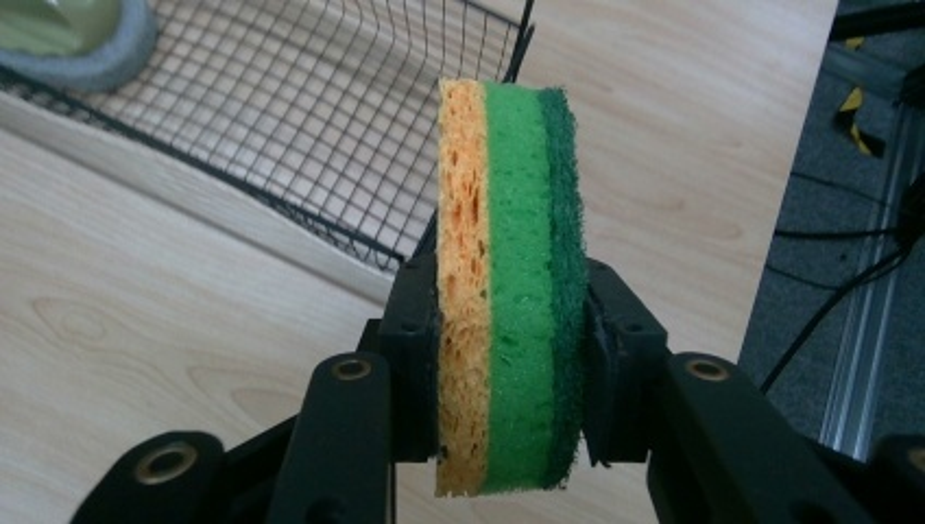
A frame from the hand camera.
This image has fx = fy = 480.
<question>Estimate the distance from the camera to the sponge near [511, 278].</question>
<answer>approximately 8.2 centimeters</answer>
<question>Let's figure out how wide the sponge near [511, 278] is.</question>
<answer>approximately 2.6 centimeters</answer>
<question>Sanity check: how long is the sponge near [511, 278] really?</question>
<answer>approximately 7.5 centimeters</answer>
